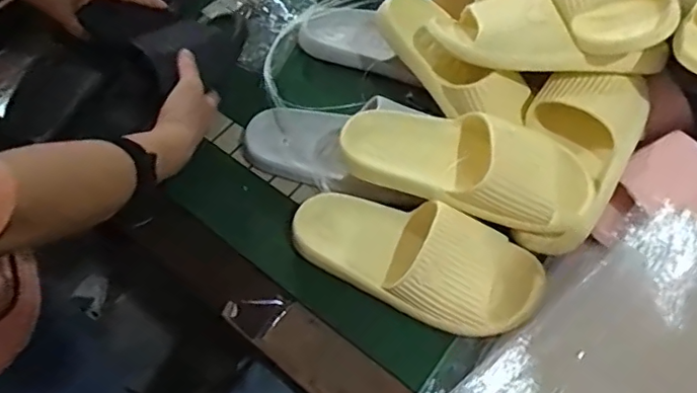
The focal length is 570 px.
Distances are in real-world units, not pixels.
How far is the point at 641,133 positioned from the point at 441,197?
0.225 metres

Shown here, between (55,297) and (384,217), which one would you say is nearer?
(384,217)

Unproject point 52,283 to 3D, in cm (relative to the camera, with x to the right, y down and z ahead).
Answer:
(-54.8, 16.0, 106.2)

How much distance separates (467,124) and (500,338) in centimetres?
20.9

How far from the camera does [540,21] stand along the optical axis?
574 mm

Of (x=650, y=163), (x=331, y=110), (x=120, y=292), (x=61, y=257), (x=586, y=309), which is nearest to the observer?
(x=586, y=309)

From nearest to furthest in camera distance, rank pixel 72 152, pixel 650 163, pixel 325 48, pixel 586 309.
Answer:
pixel 72 152
pixel 586 309
pixel 650 163
pixel 325 48

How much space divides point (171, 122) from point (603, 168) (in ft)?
1.379

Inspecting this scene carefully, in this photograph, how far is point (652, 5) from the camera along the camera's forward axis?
1.842 feet

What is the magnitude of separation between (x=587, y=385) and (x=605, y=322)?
58 mm

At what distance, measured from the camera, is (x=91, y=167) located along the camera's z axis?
0.405 meters

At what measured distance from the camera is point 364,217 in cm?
60.5

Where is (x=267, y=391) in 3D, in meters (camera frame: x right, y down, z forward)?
(-0.082, 0.198, 0.583)

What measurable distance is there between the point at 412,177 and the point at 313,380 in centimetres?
21.6

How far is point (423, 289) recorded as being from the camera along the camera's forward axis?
1.713 feet

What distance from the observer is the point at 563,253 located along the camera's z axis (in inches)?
22.39

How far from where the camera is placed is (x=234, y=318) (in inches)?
21.94

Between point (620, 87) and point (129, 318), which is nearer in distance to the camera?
point (620, 87)

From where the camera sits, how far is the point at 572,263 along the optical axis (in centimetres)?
55.7

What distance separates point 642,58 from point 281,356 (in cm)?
47.5

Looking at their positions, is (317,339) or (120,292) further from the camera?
(120,292)

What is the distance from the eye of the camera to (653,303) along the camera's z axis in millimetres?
520

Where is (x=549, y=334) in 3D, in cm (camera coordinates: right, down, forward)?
(17.9, 12.3, 51.1)
